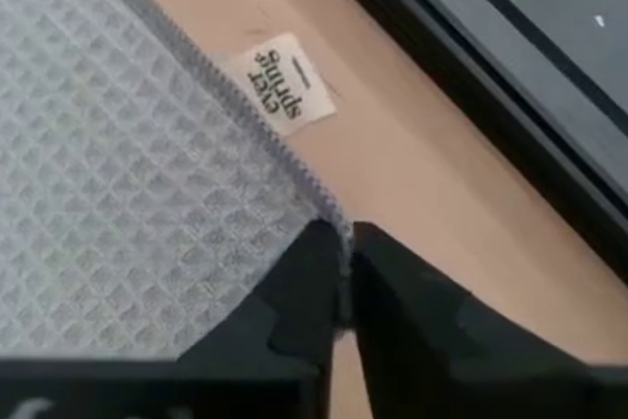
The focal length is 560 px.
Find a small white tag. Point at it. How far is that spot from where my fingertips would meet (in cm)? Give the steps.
Where the fingertips would meet: at (335, 258), depth ≈ 10.9 cm
Small white tag: at (271, 71), depth ≈ 23.8 cm
Forward = object depth − fingertip depth = 23.8 − 10.9 = 12.9 cm
Right of the fingertips ≈ -1.5 cm
Down from the fingertips ≈ -5.8 cm
Straight-line distance = √(forward² + right² + down²) = √(12.9² + (-1.5)² + (-5.8)²) = 14.2 cm
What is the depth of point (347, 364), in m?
0.20
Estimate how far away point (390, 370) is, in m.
0.08
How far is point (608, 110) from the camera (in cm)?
162.2
